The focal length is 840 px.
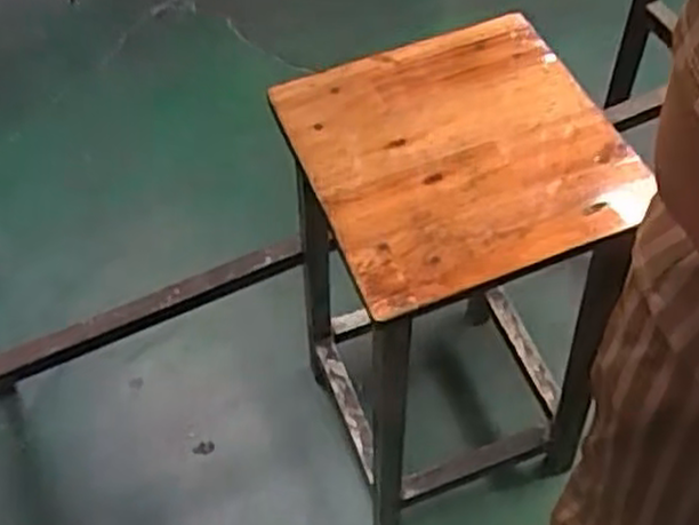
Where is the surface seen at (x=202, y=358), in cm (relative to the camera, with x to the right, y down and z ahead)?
(-23.5, 15.3, 134.8)

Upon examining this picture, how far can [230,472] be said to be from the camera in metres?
1.27

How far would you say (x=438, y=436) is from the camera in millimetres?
1327

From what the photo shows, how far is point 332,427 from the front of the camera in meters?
1.27

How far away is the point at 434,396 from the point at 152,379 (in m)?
0.45

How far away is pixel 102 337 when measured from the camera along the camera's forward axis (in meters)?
1.04

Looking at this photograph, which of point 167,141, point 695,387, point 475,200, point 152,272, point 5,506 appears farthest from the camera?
point 167,141

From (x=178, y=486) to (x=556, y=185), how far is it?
30.67 inches

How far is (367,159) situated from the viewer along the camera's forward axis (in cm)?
80.3

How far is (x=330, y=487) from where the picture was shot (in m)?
1.23

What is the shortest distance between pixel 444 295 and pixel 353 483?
591 mm

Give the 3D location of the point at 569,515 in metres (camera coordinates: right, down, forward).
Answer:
(0.239, 0.274, 0.916)

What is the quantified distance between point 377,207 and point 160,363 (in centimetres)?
70.3

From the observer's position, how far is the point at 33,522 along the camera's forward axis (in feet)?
3.96

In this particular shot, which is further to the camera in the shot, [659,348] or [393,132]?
[393,132]

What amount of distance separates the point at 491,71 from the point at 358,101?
0.14 meters

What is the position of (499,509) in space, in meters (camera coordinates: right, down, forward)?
(0.215, 0.353, 1.205)

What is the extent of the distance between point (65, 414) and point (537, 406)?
2.404 ft

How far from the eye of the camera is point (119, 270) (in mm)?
1531

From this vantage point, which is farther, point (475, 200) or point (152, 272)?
point (152, 272)

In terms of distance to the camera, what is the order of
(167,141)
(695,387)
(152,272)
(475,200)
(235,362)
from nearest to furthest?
(695,387)
(475,200)
(235,362)
(152,272)
(167,141)

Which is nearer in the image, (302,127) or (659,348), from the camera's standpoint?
(659,348)

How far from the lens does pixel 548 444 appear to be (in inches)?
45.74
